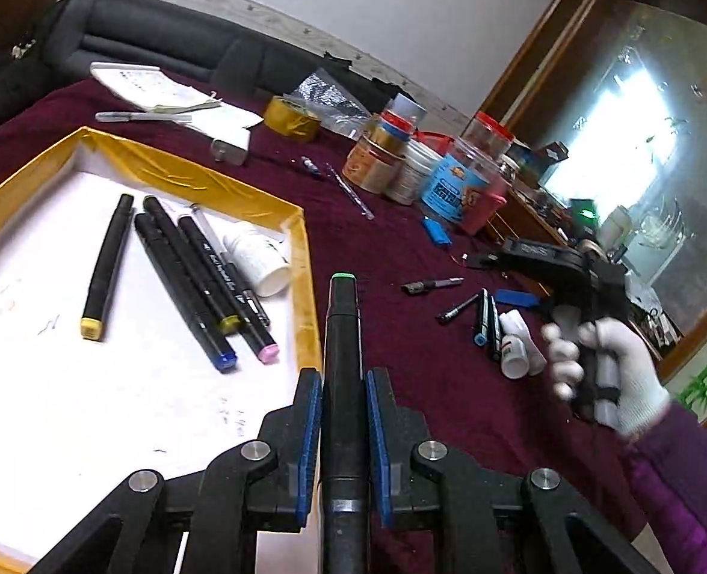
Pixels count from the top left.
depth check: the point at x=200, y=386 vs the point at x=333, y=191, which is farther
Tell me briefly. The point at x=333, y=191 lies farther out.
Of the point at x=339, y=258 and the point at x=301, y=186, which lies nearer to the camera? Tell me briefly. It's the point at x=339, y=258.
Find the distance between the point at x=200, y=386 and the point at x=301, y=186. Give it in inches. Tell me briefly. Around 14 in.
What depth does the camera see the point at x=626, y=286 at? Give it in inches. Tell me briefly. Roughly 10 in.
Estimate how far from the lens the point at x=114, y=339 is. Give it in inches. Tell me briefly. 7 in.
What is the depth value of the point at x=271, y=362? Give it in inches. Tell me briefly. I'd estimate 9 in.
